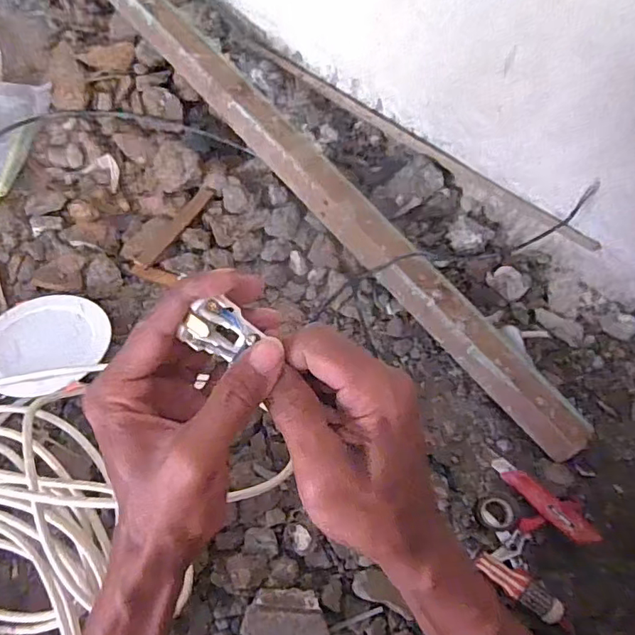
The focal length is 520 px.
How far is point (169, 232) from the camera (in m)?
0.818
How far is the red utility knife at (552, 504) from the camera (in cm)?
68.7
